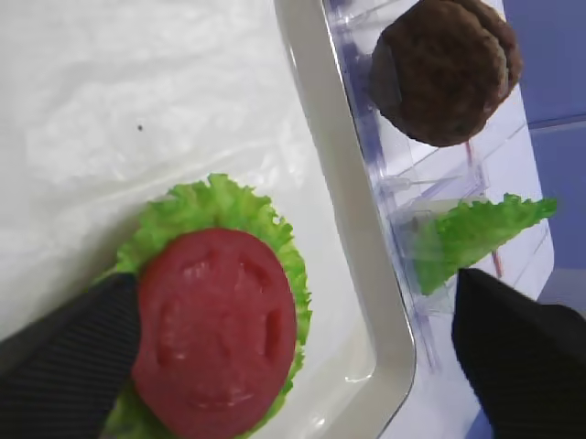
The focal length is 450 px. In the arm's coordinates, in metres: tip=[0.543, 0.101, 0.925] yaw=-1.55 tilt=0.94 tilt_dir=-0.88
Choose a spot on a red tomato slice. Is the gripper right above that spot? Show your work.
Red tomato slice: pixel (214, 329)
Spot straight below the gripper: (165, 295)
Error right in the picture ≈ 0.023 m
Error up in the picture ≈ -0.014 m
Picture right, in the arm's axes = (cos(yaw), sin(yaw)) = (cos(-1.55), sin(-1.55)) = (0.021, -1.000)
Picture up, in the arm's axes = (-sin(yaw), cos(yaw)) = (1.000, 0.021)
Move = error right × picture right + error up × picture up = 0.023 × (0.021, -1.000) + (-0.014) × (1.000, 0.021) = (-0.014, -0.023) m
New position = tip + move = (0.543, 0.101) + (-0.014, -0.023) = (0.529, 0.078) m
Distance to move = √((-0.014)² + (-0.023)²) = 0.027 m
Lined up (within 0.02 m)? 0.027 ≥ 0.02, so no
